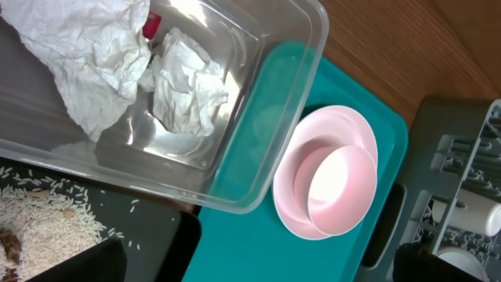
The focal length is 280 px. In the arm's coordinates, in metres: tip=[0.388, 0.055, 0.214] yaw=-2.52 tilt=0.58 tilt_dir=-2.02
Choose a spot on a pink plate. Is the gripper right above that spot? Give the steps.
Pink plate: at (334, 127)
Where the gripper would land: (150, 149)
Error right in the image ≈ 0.244 m
Error up in the image ≈ 0.015 m
Image right, in the arm's axes = (cos(yaw), sin(yaw)) = (cos(-2.52), sin(-2.52)) = (-0.813, -0.582)
Image up, in the arm's axes = (-sin(yaw), cos(yaw)) = (0.582, -0.813)
Move = error right × image right + error up × image up = 0.244 × (-0.813, -0.582) + 0.015 × (0.582, -0.813) = (-0.190, -0.154) m
New position = tip + move = (0.388, 0.055) + (-0.190, -0.154) = (0.198, -0.099) m
Distance to move = √((-0.190)² + (-0.154)²) = 0.245 m
Lined up (within 0.02 m)? 0.245 ≥ 0.02, so no
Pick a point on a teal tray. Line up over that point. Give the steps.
Teal tray: at (258, 269)
Where the gripper would land: (150, 149)
Error right in the image ≈ 0.127 m
Error up in the image ≈ -0.173 m
Image right, in the arm's axes = (cos(yaw), sin(yaw)) = (cos(-2.52), sin(-2.52)) = (-0.813, -0.582)
Image up, in the arm's axes = (-sin(yaw), cos(yaw)) = (0.582, -0.813)
Move = error right × image right + error up × image up = 0.127 × (-0.813, -0.582) + (-0.173) × (0.582, -0.813) = (-0.204, 0.067) m
New position = tip + move = (0.388, 0.055) + (-0.204, 0.067) = (0.184, 0.122) m
Distance to move = √((-0.204)² + 0.067²) = 0.215 m
Lined up before the move (within 0.02 m)? 0.215 ≥ 0.02, so no
